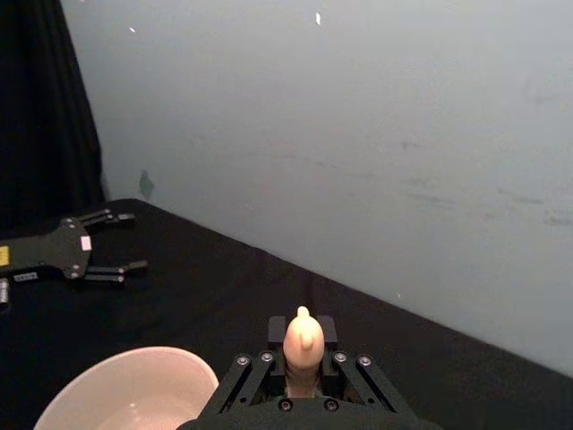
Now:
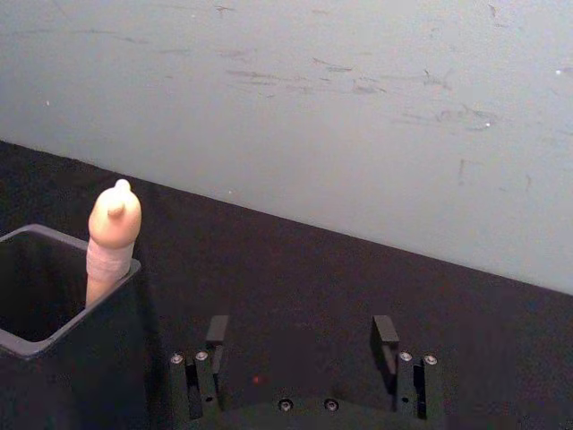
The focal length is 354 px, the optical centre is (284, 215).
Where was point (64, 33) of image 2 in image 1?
[270, 158]
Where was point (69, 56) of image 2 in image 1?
[270, 174]
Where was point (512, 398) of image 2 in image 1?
out of view
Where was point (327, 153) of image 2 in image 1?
[509, 275]
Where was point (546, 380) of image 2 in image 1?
out of view
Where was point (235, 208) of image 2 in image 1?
[407, 314]
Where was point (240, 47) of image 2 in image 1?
[422, 175]
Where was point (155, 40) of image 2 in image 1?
[343, 166]
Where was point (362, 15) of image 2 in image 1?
[556, 155]
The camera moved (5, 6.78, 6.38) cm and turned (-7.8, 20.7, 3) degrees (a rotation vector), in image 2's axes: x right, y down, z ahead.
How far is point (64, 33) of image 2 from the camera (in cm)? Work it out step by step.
In image 1: (270, 158)
Lens distortion: small
Without the rotation = (270, 158) rotated by (7.8, -20.7, -3) degrees = (126, 104)
Shift in y = 104 − 33 = 71 px
Pixels from centre = 104 − 215 = -111 px
Depth = (focal length × move down − pixels from centre × move ahead) ÷ shift = (354 × 6.78 − (-111) × 6.38) ÷ 71 = (2400.12 − (-708.18)) ÷ 71 = 3108.3 ÷ 71 = 43.8 cm
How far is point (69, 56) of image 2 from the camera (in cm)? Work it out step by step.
In image 1: (270, 174)
Lens distortion: small
Without the rotation = (270, 174) rotated by (7.8, -20.7, -3) degrees = (128, 122)
Shift in y = 122 − 56 = 66 px
Pixels from centre = 122 − 215 = -93 px
Depth = (focal length × move down − pixels from centre × move ahead) ÷ shift = (354 × 6.78 − (-93) × 6.38) ÷ 66 = (2400.12 − (-593.34)) ÷ 66 = 2993.46 ÷ 66 = 45.4 cm
